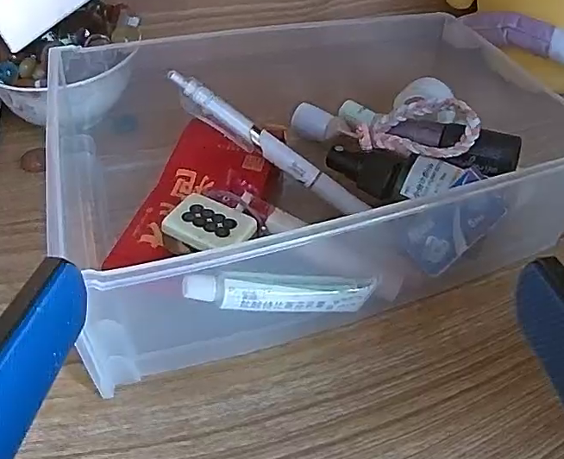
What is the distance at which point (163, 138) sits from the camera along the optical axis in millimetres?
312

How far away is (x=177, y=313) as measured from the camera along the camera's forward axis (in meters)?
0.184

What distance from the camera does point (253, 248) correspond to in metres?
0.171

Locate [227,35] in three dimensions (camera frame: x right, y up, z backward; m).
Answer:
(-0.031, 0.106, -0.278)

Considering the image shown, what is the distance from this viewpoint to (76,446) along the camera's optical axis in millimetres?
189

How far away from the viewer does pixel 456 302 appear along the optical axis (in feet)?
0.825

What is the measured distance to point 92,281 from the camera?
15.6 centimetres

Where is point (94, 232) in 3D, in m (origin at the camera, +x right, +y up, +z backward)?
(-0.095, -0.004, -0.260)

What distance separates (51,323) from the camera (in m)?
0.097

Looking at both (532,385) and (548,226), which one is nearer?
(532,385)

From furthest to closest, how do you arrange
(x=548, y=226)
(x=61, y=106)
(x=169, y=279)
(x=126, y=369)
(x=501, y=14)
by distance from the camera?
(x=501, y=14)
(x=548, y=226)
(x=61, y=106)
(x=126, y=369)
(x=169, y=279)

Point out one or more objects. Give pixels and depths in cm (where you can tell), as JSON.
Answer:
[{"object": "small bowl", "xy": [61, 91]}, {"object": "white pen", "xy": [264, 143], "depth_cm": 26.2}, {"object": "pink braided band", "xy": [419, 117]}, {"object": "dark bottle", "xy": [415, 169], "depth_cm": 25.3}, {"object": "red packet", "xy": [208, 178], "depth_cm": 26.3}, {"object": "clear plastic bin", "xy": [303, 290]}]

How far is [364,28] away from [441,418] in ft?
0.751

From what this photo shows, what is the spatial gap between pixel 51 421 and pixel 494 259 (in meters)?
0.218

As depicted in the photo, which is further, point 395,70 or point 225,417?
point 395,70

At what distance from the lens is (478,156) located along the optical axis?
0.270 m

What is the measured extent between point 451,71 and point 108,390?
0.931 ft

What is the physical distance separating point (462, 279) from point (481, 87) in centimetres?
13.1
